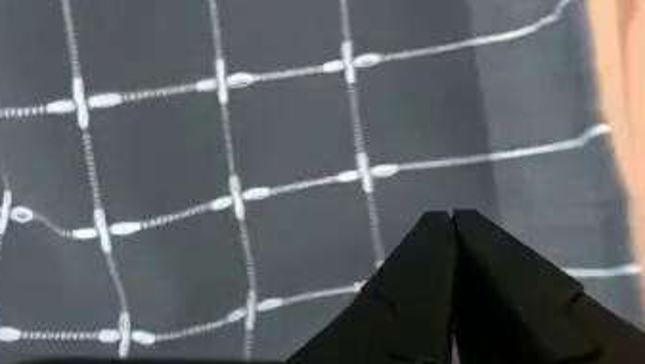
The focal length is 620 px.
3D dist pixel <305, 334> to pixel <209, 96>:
0.072 m
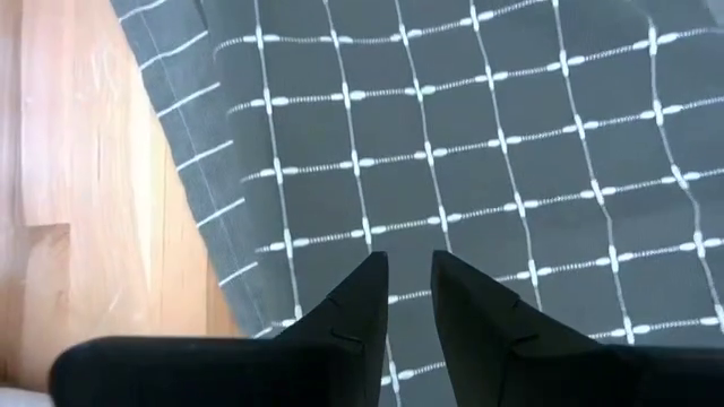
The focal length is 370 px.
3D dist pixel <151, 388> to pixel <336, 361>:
0.019 m
